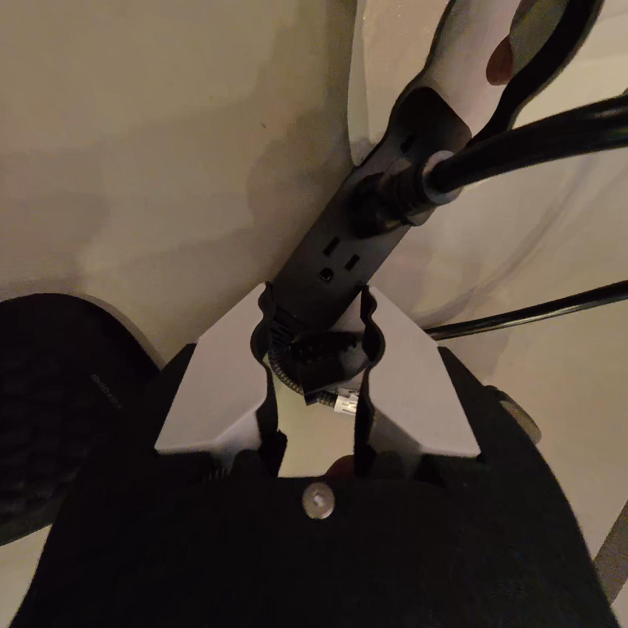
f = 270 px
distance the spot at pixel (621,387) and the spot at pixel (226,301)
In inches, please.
Roughly 11.1 in

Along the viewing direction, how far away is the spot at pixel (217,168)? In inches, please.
Roughly 5.5 in

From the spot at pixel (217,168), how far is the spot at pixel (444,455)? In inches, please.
Roughly 6.1 in

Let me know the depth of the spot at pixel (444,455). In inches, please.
Roughly 2.4 in

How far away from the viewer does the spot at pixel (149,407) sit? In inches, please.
Roughly 2.8 in

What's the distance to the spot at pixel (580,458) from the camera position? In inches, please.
Roughly 8.2 in

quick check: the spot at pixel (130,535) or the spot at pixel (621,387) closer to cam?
The spot at pixel (130,535)

